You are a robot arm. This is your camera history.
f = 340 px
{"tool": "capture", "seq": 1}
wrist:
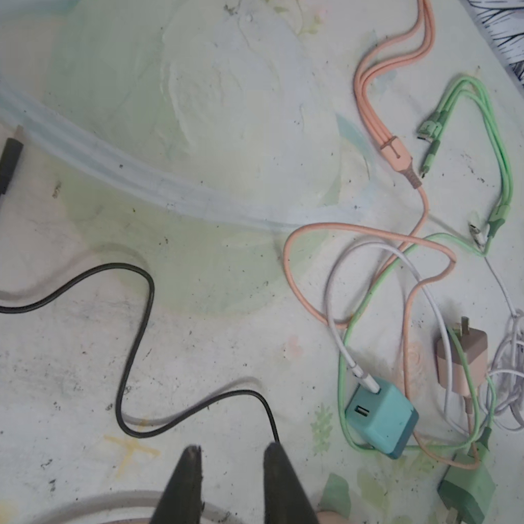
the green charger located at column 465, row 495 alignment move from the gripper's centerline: Right 21.3 cm, down 22.4 cm
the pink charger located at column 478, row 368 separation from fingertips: 31.2 cm
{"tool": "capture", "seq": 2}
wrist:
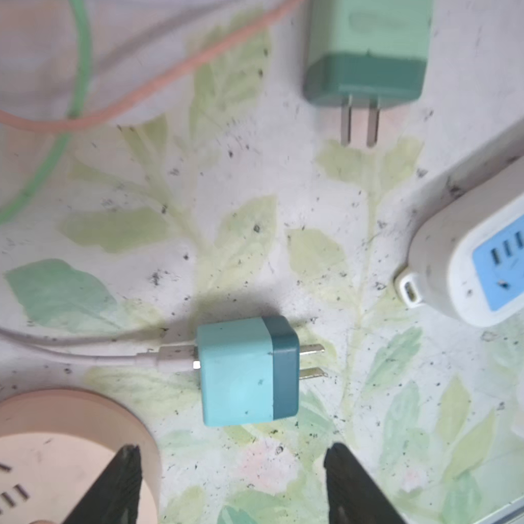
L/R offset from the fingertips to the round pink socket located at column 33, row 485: Left 8.3 cm
